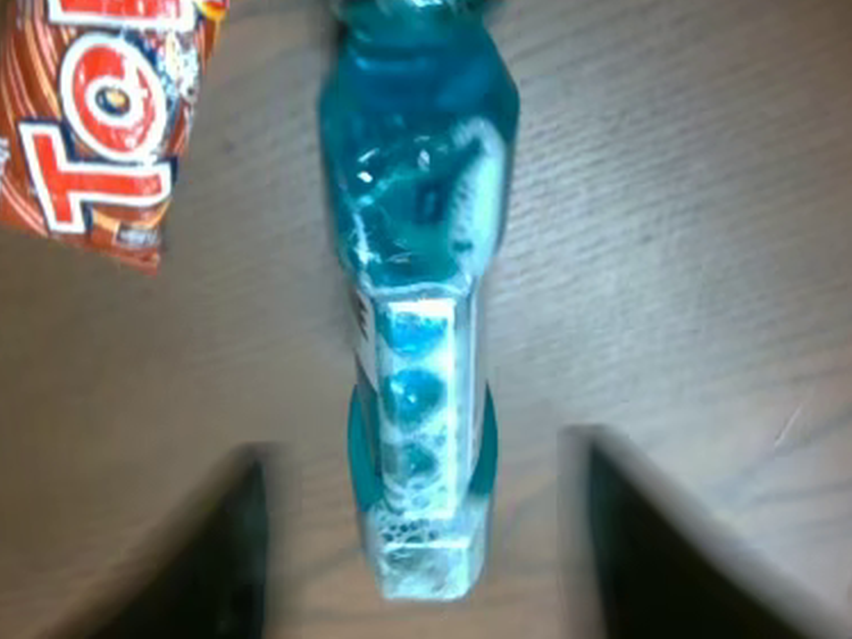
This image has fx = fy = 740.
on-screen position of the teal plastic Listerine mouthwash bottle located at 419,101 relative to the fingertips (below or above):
above
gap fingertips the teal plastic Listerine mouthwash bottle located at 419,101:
6 centimeters
